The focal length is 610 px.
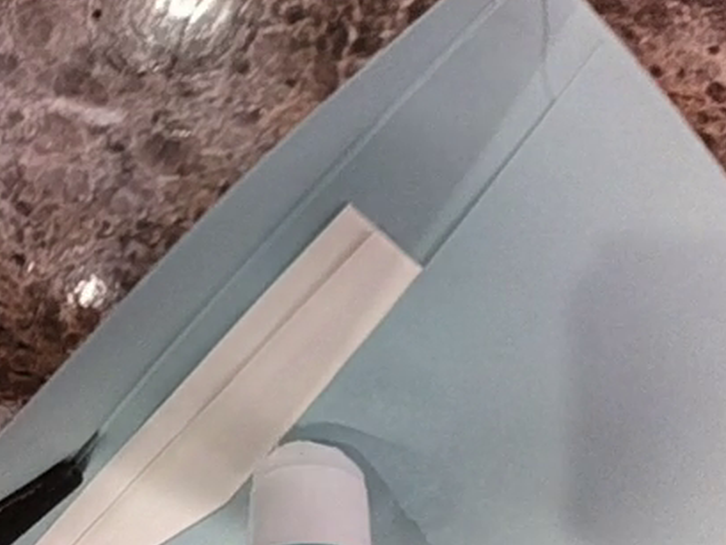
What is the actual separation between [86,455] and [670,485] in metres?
0.118

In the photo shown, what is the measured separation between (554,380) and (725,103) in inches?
2.30

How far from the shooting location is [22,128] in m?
0.105

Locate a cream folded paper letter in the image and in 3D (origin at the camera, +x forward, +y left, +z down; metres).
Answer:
[235,396], at (0.110, 0.024, 0.023)

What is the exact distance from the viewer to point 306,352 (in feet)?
0.351

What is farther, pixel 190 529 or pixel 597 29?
pixel 190 529

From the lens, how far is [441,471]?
0.356 ft

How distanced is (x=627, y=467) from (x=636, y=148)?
5.8cm

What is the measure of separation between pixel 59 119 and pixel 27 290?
0.116 feet

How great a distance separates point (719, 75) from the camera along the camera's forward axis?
0.300ft

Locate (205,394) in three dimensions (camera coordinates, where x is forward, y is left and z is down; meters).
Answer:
(0.110, 0.030, 0.023)

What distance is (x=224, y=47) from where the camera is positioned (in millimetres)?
99

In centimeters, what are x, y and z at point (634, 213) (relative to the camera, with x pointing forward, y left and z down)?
(9.7, -4.7, -1.0)

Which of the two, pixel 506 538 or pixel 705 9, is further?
pixel 506 538

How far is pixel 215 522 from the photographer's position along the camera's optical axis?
115 millimetres

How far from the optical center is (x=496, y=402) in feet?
0.345

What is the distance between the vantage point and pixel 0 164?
107 millimetres
